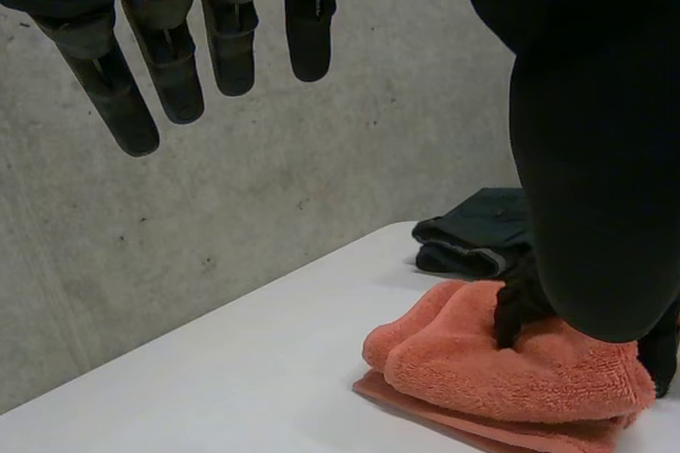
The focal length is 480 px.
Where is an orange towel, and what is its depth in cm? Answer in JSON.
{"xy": [547, 402], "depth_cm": 31.0}
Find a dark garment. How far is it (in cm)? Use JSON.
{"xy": [477, 241], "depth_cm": 60.2}
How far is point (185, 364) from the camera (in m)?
0.582
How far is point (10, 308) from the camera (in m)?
0.569
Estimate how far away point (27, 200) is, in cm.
57.0
